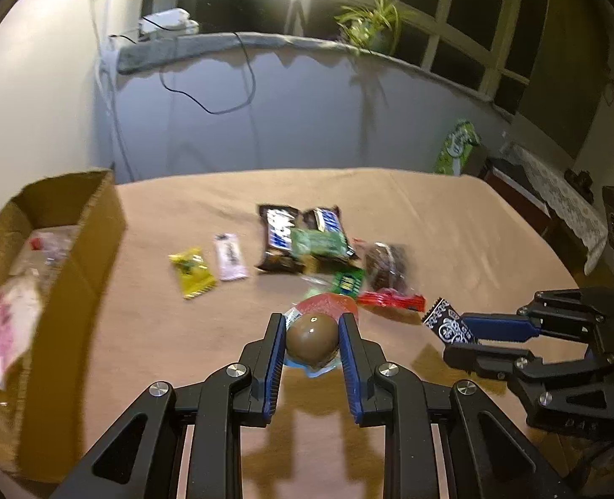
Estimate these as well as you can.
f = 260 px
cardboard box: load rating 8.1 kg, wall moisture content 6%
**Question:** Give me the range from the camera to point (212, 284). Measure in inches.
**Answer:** 7.5

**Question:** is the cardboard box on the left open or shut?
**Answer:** The cardboard box is open at the top.

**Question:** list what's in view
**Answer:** There's a cardboard box, various small wrapped packets on a table, a brown round object in a black gripper, a second gripper on the right, a potted plant and a black cable.

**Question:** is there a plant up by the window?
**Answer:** Yes, there's a green potted plant on the ledge by the window.

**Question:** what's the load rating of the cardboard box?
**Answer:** 8.1 kg

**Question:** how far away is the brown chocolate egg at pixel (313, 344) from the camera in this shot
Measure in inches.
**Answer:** 4.2

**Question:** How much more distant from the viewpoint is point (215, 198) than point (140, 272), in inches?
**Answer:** 3.2

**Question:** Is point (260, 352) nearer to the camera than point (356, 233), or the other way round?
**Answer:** point (260, 352)

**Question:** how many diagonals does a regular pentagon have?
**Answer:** A regular pentagon has five diagonals.

